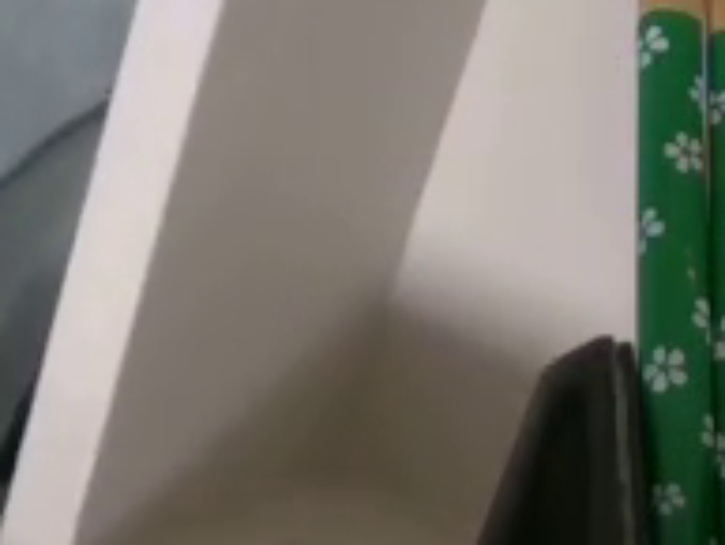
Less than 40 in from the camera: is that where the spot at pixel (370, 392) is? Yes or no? yes
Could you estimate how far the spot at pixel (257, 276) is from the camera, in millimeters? The depth is 318 mm.
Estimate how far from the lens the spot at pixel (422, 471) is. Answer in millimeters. About 380 mm.
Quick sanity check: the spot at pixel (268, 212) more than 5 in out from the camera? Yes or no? yes
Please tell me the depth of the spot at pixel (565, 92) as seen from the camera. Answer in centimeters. Around 36.2 cm.
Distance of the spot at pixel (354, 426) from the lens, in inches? Maybe 15.3 in.
